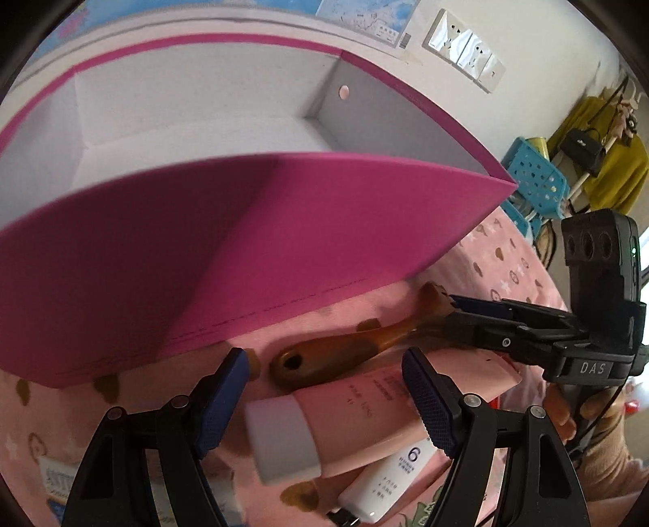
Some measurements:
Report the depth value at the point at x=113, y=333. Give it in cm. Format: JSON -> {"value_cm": 6.2}
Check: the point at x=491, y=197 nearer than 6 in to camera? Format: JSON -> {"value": true}
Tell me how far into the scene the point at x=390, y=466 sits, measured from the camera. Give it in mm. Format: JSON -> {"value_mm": 94}
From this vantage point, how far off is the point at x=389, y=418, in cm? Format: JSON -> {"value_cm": 9.3}
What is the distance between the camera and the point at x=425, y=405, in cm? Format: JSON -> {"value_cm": 8.2}
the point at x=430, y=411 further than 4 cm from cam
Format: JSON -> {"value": true}
